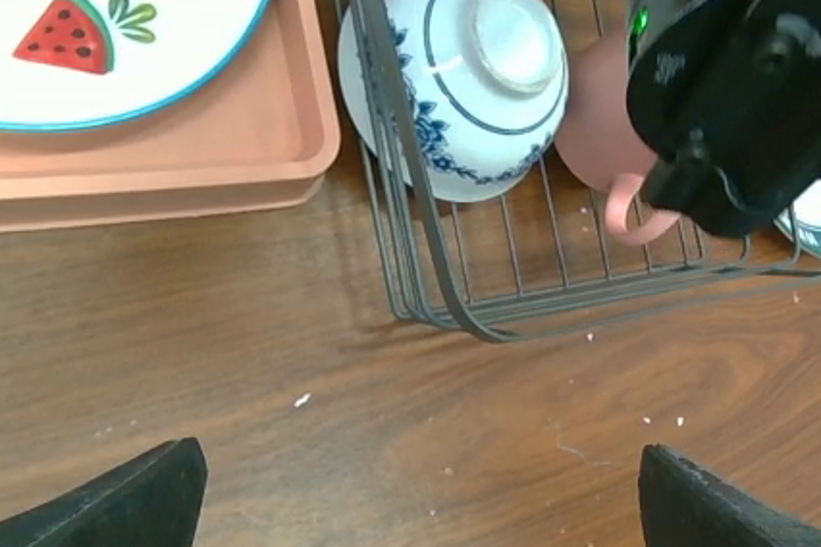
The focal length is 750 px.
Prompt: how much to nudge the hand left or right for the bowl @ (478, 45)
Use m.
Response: The left/right gap between the gripper fingers and the bowl @ (478, 45) measures 0.018 m right.

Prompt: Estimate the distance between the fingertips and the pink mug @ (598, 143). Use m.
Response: Measured from the fingertips, the pink mug @ (598, 143) is 0.271 m away.

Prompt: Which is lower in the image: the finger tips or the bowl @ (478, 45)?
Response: The finger tips are lower in the image.

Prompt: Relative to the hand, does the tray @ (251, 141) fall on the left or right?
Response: The side of the gripper that the tray @ (251, 141) is on is the left.

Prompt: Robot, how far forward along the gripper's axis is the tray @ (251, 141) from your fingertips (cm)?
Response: Projected onto the approach axis, the distance from the fingertips to the tray @ (251, 141) comes to 20.0 cm.

